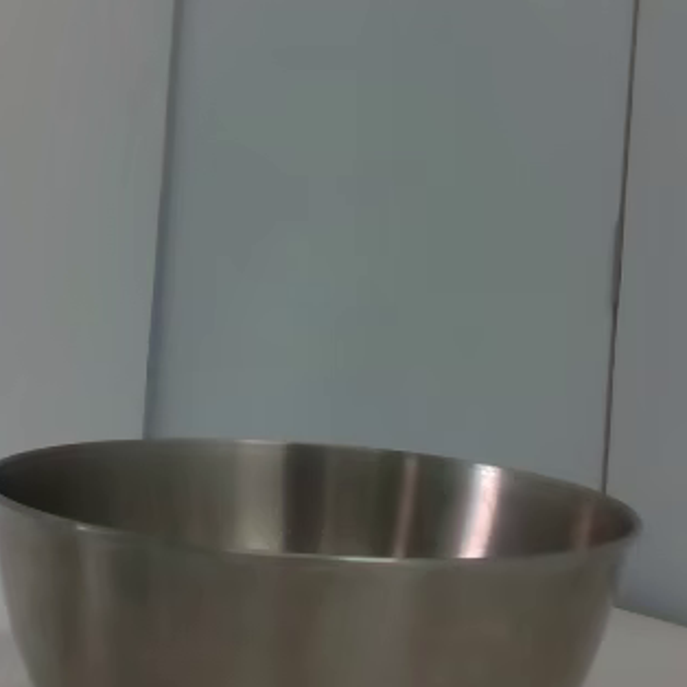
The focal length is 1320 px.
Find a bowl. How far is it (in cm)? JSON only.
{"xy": [265, 629], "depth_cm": 34.7}
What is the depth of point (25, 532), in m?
0.38
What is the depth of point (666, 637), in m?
0.65
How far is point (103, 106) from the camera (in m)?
0.91
